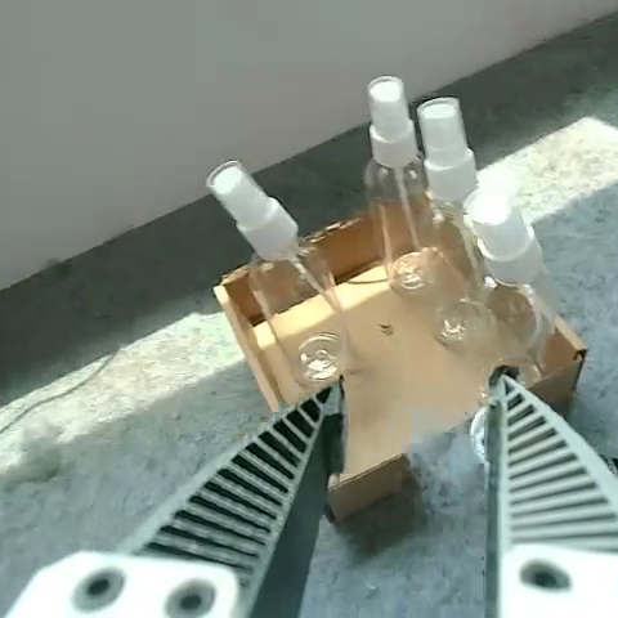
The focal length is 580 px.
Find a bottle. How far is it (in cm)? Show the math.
Location: (290, 276)
Endpoints: (250, 285), (319, 251)
Apparent size = √((319 - 250)² + (285 - 251)²) = 77 px
Actual size ≈ 3.9 cm
Depth = focal length × actual size / apparent size = 580 × 3.9 / 77 = 29.4 cm
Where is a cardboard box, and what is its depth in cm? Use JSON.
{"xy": [410, 386], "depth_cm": 33.3}
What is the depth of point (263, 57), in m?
0.421
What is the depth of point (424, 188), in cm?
30.9
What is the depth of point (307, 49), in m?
0.432
